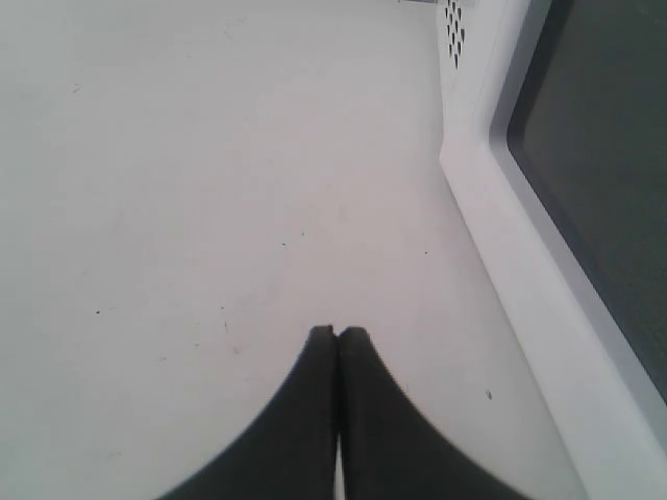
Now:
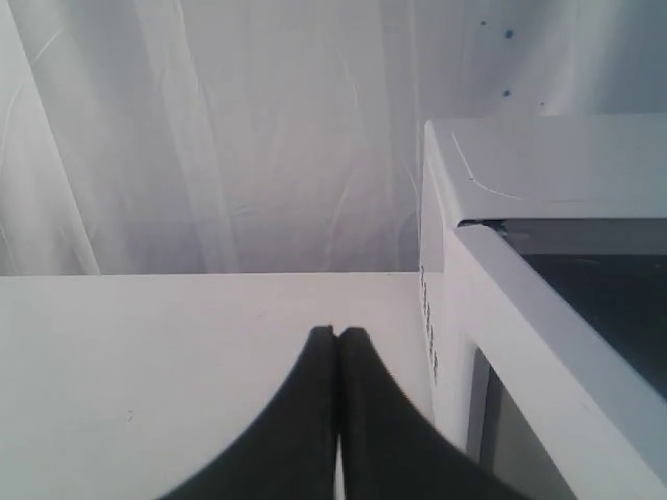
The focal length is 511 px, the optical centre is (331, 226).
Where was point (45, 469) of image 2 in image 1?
out of view
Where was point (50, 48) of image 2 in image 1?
out of view
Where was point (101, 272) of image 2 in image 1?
out of view
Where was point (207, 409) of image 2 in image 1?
[174, 92]
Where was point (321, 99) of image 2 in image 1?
out of view
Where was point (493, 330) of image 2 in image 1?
out of view
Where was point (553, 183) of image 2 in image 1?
out of view
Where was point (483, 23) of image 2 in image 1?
out of view
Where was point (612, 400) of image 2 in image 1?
out of view
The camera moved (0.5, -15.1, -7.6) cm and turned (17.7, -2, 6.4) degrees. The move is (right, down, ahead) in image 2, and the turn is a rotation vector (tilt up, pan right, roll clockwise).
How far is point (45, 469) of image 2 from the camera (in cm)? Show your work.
Same point in image 1: out of view, so can't triangulate
Estimated depth ≈ 47.8 cm
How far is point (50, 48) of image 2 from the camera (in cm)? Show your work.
Same point in image 1: out of view, so can't triangulate
Estimated depth ≈ 70.5 cm
